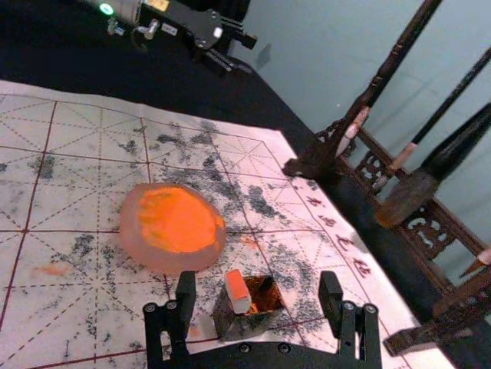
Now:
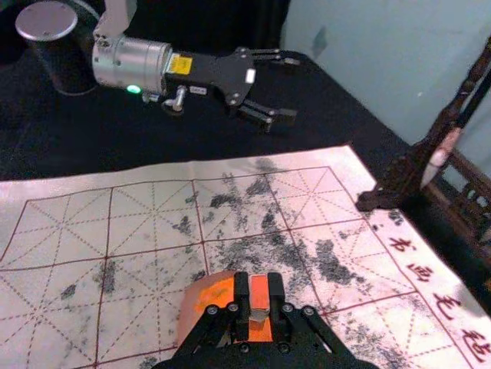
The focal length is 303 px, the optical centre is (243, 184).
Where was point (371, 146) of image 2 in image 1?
[297, 137]
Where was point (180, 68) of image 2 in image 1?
[157, 4]
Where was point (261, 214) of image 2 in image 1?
[203, 156]
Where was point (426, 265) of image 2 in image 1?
[331, 218]
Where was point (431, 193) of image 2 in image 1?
[342, 162]
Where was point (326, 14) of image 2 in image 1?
[273, 34]
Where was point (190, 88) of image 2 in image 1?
[163, 25]
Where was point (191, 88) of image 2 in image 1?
[163, 25]
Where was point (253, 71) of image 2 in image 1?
[220, 30]
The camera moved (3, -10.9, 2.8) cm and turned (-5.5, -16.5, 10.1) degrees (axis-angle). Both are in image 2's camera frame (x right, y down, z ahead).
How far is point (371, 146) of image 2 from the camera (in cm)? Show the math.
In image 1: (297, 137)
Lens distortion: small
Without the rotation = (297, 137) rotated by (5.5, 16.5, -10.1) degrees = (383, 82)
Shift in y = 82 - 146 = -64 px
Pixels from centre = 82 - 184 = -102 px
Depth = (focal length × move down - pixels from centre × move ahead) / shift = (303 × (-10.9) - (-102) × 2.8) / (-64) = (-3302.7 - (-285.6)) / (-64) = -3017.1 / (-64) = 47.1 cm
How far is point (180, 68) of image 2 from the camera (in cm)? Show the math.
In image 1: (157, 4)
Lens distortion: small
Without the rotation = (157, 4) rotated by (5.5, 16.5, -10.1) degrees = (211, -16)
Shift in y = -16 - 68 = -84 px
Pixels from centre = -16 - 184 = -200 px
Depth = (focal length × move down - pixels from centre × move ahead) / shift = (303 × (-10.9) - (-200) × 2.8) / (-84) = (-3302.7 - (-560)) / (-84) = -2742.7 / (-84) = 32.7 cm
